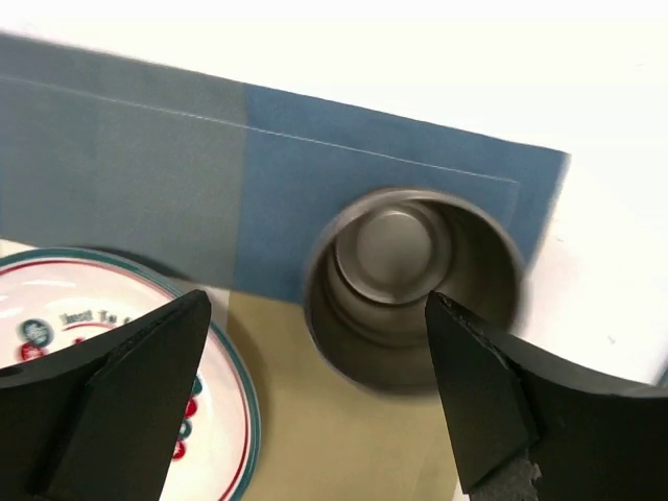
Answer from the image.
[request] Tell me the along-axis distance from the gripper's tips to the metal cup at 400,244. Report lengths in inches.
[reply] 2.5
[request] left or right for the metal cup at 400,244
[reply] right
